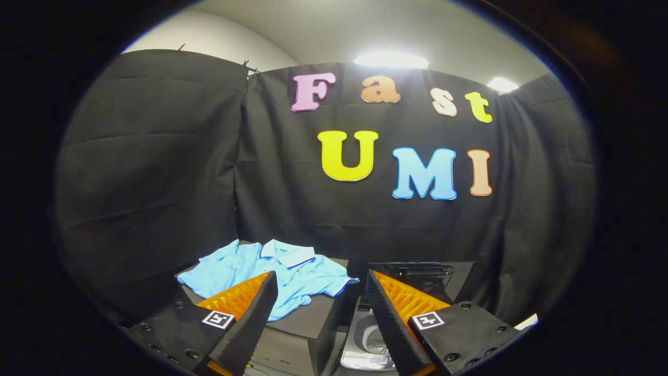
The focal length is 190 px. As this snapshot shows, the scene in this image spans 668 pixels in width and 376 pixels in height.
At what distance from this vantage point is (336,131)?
100.3 cm

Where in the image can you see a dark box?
[300, 334]

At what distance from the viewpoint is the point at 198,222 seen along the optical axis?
2.389 feet

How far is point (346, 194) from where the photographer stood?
1.008 meters

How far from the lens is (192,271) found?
0.980 ft

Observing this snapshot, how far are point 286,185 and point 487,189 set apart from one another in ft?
3.976

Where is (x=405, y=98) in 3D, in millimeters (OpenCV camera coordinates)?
(431, -626, 939)

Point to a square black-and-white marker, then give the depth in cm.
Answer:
(218,319), 5.1 cm

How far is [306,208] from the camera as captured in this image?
1.013 m

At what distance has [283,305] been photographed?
0.266 m

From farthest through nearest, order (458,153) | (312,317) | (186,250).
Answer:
(458,153) → (186,250) → (312,317)

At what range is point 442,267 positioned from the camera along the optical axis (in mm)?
433

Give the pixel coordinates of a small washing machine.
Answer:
(371,343)

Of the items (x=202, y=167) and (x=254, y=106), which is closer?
(x=202, y=167)

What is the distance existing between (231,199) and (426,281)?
1007 mm

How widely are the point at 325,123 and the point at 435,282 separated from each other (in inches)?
39.73

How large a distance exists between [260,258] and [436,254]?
95.4 cm

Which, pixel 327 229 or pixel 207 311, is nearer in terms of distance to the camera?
pixel 207 311

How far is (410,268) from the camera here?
1.491 ft

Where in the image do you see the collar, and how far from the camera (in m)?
[288,252], 0.481 m

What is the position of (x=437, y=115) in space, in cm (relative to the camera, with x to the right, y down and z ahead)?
(61.6, -50.5, 90.9)
